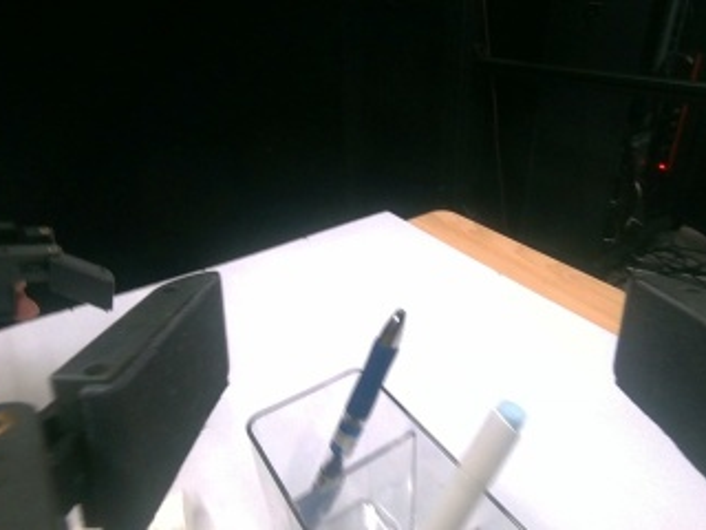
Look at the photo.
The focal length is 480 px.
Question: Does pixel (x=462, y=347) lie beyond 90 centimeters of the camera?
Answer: No.

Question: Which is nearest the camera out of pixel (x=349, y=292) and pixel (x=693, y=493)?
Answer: In the comparison between pixel (x=349, y=292) and pixel (x=693, y=493), the closer to the camera is pixel (x=693, y=493).

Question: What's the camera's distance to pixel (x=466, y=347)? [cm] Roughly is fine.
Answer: From the viewpoint of this photo, pixel (x=466, y=347) is 40 centimeters away.

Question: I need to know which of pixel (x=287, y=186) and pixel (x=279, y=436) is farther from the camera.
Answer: When pixel (x=287, y=186) and pixel (x=279, y=436) are compared by camera distance, the farther is pixel (x=287, y=186).

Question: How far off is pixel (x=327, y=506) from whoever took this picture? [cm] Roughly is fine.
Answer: The camera sees pixel (x=327, y=506) at a depth of 19 centimeters.

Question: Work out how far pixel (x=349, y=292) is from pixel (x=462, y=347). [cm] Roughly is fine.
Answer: Pixel (x=349, y=292) and pixel (x=462, y=347) sit about 13 centimeters from each other.

